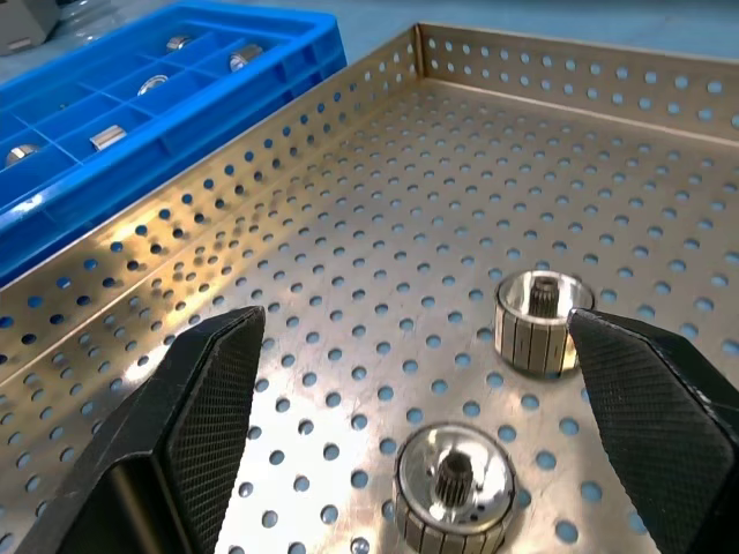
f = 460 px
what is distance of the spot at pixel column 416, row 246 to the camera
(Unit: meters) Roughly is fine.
approximately 0.23 m
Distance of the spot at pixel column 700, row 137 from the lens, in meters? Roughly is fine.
approximately 0.24 m
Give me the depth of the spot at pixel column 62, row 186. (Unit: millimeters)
approximately 234 mm
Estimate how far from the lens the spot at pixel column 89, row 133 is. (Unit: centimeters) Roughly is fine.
approximately 33 cm
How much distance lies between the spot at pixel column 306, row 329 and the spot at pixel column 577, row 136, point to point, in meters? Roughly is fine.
approximately 0.19 m
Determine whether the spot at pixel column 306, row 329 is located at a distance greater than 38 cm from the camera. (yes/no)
no
